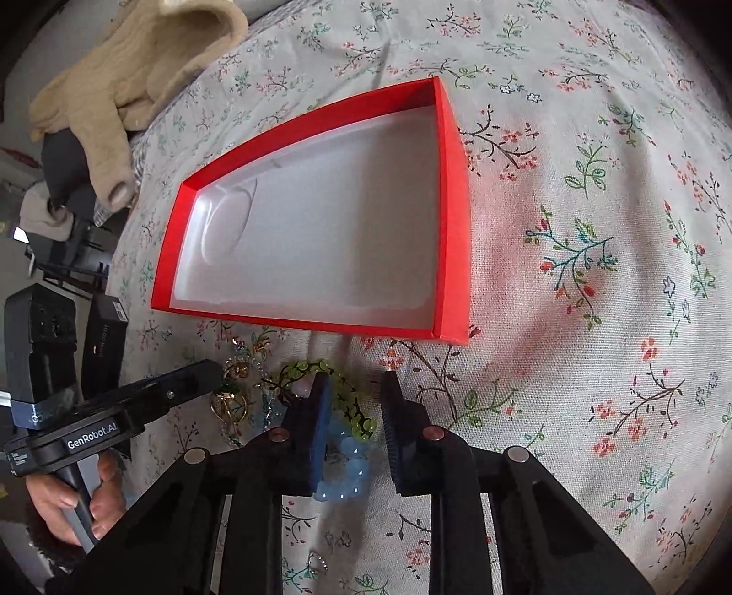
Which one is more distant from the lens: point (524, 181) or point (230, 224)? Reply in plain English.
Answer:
Point (230, 224) is further.
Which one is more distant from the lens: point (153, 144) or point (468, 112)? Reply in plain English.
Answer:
Point (153, 144) is further.
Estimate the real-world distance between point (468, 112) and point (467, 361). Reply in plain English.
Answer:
Best guess: 13.6 cm.
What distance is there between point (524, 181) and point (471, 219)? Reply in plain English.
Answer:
Best guess: 3.6 cm.
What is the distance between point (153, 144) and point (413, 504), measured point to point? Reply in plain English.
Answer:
Straight line: 71.0 cm.
